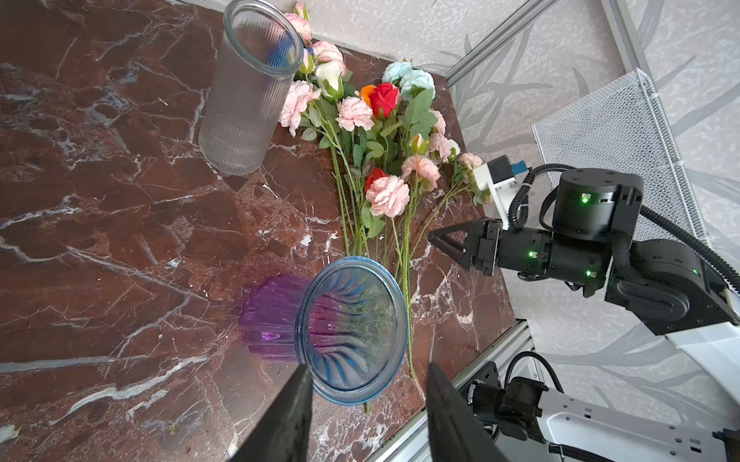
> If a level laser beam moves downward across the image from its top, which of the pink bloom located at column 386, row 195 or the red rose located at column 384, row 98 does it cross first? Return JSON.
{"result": "the red rose"}
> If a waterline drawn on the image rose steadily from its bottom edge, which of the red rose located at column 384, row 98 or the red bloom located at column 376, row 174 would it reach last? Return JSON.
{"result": "the red rose"}
